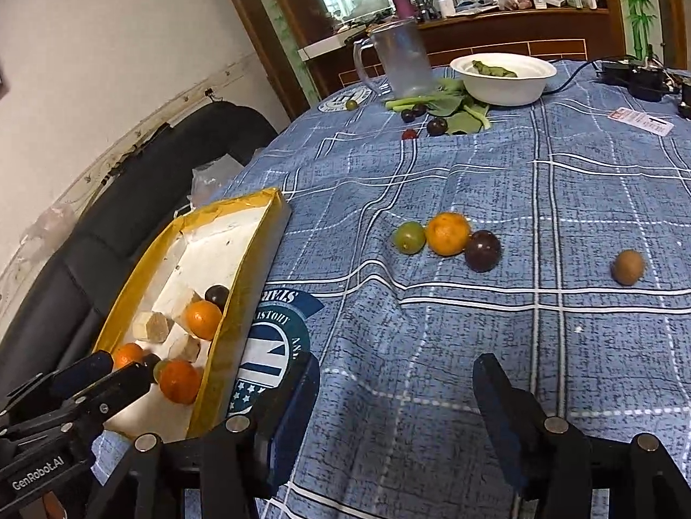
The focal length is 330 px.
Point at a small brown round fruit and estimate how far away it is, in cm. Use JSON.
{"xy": [628, 266], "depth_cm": 16.6}
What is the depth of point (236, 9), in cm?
104.5
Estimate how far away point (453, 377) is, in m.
0.175
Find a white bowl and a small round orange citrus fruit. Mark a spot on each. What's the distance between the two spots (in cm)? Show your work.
White bowl: at (502, 86), depth: about 35.7 cm
Small round orange citrus fruit: at (448, 230), depth: about 22.9 cm
Gap across the image: about 22.9 cm
Depth gap = 35.7 - 22.9 = 12.8 cm
Distance = sqrt(gap across the image^2 + depth gap^2) = sqrt(22.9^2 + 12.8^2) = 26.2 cm
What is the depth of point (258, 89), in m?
1.493
